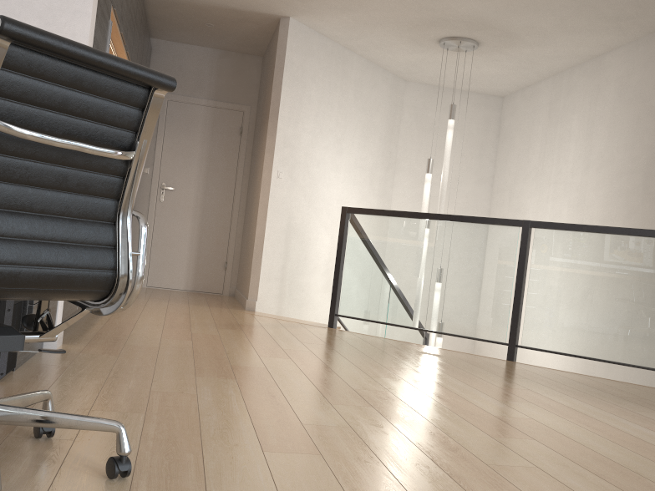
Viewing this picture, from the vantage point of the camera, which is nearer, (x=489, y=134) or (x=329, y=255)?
(x=329, y=255)

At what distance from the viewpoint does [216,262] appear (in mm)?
8258

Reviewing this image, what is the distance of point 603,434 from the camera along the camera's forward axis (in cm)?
302

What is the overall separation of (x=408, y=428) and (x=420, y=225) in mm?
3108

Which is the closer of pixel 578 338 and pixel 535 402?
pixel 535 402

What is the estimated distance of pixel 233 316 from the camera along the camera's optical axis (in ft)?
20.1

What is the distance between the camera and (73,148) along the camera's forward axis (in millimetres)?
1613

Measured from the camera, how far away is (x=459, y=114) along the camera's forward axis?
28.8 ft

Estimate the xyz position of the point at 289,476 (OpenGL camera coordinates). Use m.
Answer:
(-0.10, -0.63, -2.00)

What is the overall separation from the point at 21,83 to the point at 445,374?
3.16 m

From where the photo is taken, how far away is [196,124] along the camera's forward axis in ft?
26.9

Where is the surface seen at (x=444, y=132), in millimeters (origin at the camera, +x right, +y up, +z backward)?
(1374, 1333, -8746)

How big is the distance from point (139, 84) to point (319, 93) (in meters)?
5.62

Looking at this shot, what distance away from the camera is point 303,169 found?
23.5 ft

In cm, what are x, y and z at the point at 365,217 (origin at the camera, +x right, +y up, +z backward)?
(31, 23, -598)

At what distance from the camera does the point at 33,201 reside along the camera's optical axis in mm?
1650

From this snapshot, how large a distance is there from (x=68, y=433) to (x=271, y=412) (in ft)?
2.64

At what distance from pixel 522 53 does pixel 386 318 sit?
3021 mm

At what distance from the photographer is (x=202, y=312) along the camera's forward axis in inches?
240

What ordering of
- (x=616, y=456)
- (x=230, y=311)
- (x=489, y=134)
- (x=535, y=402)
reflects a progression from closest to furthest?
(x=616, y=456) → (x=535, y=402) → (x=230, y=311) → (x=489, y=134)

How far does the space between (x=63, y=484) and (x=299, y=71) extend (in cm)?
567

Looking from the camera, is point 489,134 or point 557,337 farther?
point 489,134

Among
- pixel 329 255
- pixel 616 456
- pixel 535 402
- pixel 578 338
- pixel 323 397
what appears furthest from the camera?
pixel 329 255
